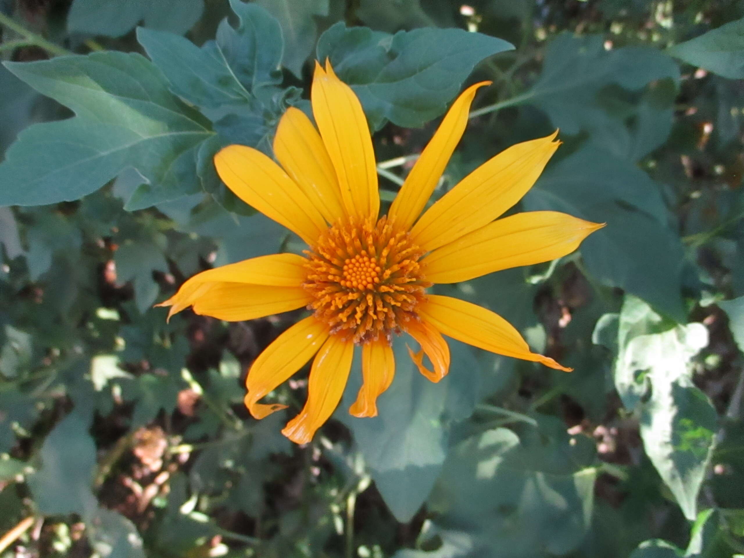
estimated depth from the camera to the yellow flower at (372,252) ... 7.8 in
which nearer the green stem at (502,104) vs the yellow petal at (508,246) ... The yellow petal
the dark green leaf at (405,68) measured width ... 1.0 in
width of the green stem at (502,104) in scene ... 0.1 in
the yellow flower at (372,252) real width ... 4.2 in
